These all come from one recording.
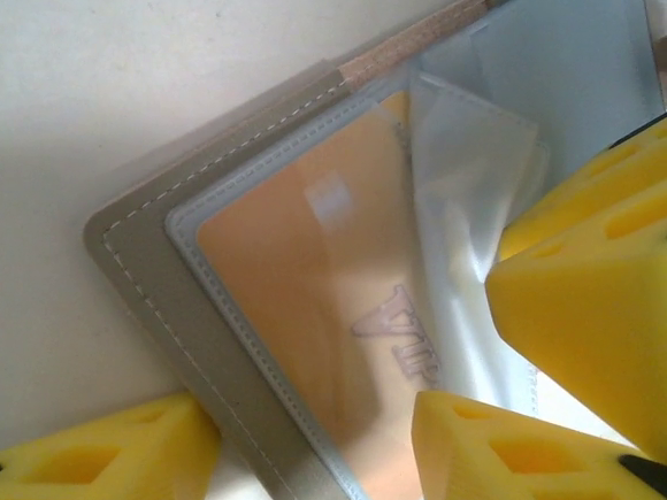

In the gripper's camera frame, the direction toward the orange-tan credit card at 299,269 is up.
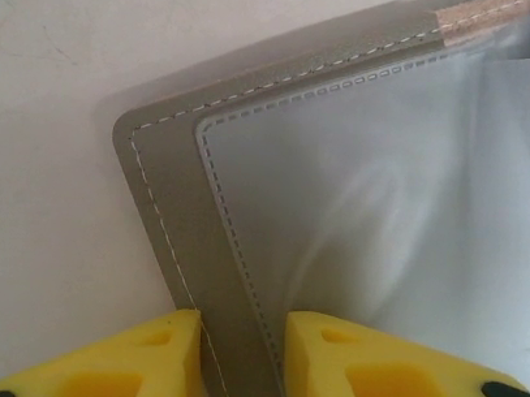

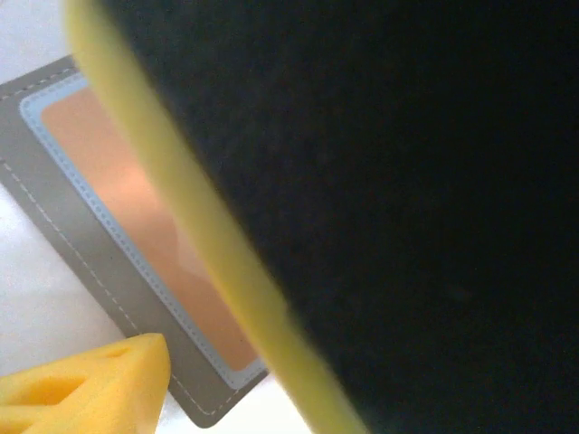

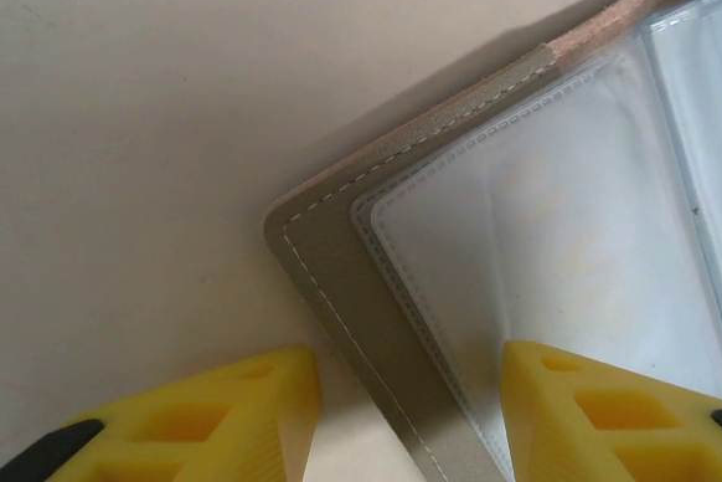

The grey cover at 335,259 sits 1 inch from the gripper's fingertips.
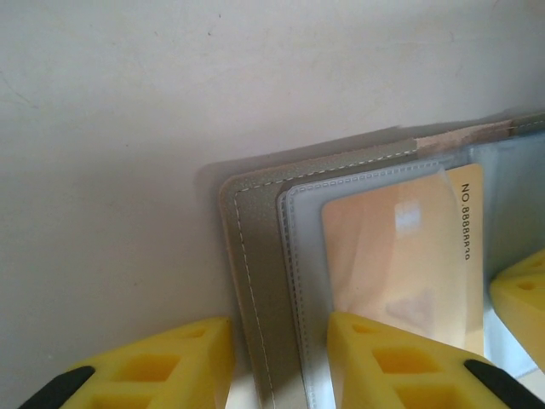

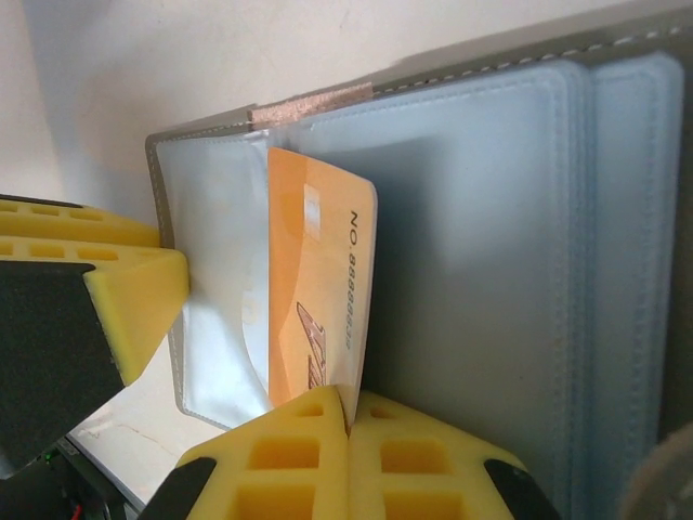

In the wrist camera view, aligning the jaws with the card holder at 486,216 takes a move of 1 inch to the right and 2 inches up.
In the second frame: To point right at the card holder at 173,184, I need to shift 1 inch to the left and 1 inch up.
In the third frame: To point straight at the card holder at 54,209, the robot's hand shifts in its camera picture up.
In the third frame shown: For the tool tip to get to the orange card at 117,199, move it 2 inches to the left, 1 inch up and 1 inch forward.
